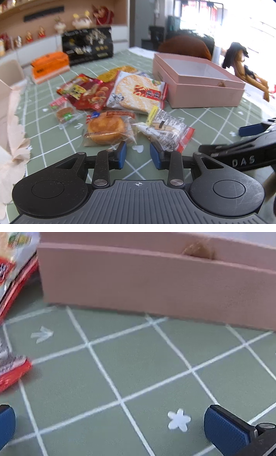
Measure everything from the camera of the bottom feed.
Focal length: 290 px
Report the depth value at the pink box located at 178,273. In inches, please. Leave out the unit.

7.3

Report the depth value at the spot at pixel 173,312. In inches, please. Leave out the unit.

8.2

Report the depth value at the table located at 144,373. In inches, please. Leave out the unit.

7.0

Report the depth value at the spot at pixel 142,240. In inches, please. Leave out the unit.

6.8

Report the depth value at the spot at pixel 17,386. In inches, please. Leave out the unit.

6.4

